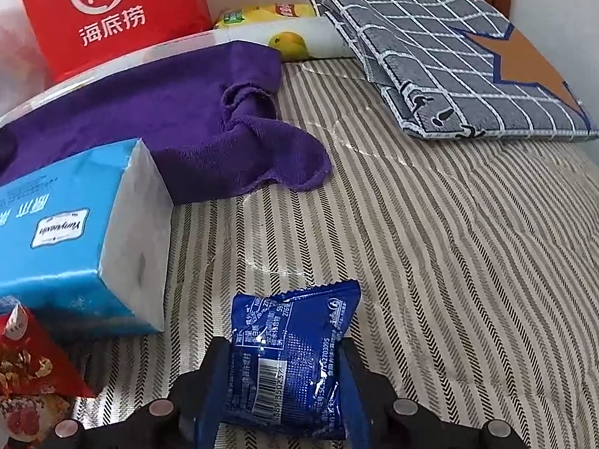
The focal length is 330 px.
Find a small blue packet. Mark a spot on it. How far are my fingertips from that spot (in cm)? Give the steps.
Where the fingertips would meet: at (284, 353), depth ≈ 12.9 cm
Small blue packet: at (282, 370), depth ≈ 10.5 cm
Forward = object depth - fingertip depth = 10.5 - 12.9 = -2.4 cm
Right of the fingertips ≈ -0.1 cm
Down from the fingertips ≈ -0.1 cm
Total distance = √(forward² + right² + down²) = √((-2.4)² + (-0.1)² + (-0.1)²) = 2.4 cm
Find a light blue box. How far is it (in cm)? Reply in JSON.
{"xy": [72, 242], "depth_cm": 10.0}
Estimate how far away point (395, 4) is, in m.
0.287
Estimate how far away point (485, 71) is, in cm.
22.7
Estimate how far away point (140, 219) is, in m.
0.131
